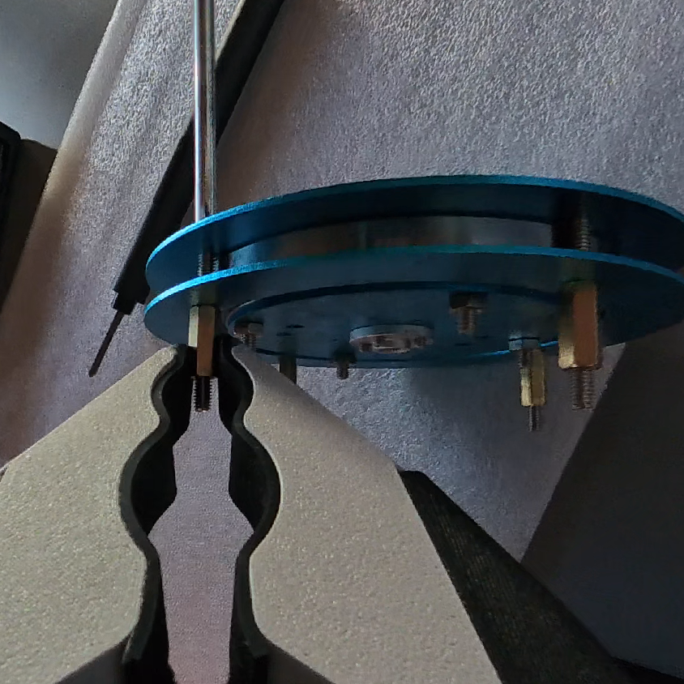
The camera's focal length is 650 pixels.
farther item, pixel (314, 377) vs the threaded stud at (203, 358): Pixel (314, 377)
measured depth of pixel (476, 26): 249 mm
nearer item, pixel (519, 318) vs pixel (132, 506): Pixel (132, 506)
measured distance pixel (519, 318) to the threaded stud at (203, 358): 63 mm
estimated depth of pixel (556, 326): 142 mm
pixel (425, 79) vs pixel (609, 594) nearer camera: Pixel (609, 594)
